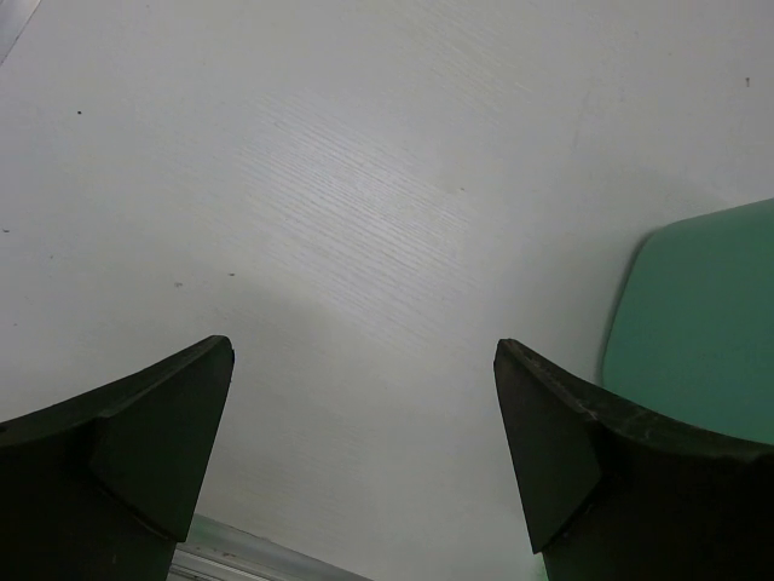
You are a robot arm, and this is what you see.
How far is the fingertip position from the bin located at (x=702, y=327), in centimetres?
26.5
